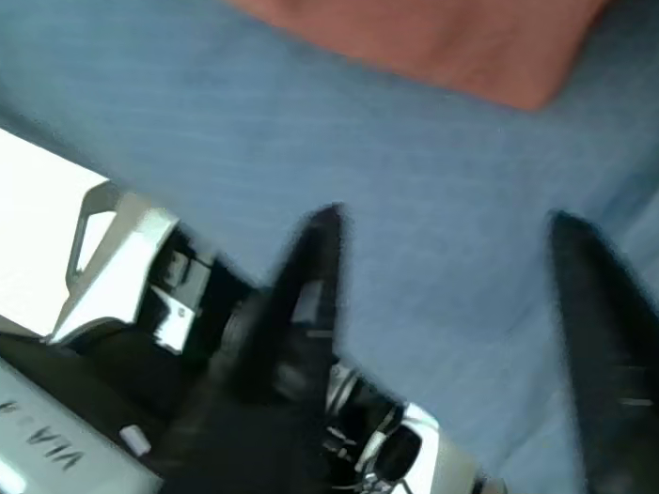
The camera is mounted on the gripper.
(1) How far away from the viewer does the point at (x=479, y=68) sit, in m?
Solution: 0.143
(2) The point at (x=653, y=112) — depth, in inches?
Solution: 5.2
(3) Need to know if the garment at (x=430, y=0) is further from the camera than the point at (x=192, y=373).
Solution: No
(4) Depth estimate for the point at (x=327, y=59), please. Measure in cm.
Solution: 17.4
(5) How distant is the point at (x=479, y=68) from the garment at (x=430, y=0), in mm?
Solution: 20
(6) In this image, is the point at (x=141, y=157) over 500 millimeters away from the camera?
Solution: No
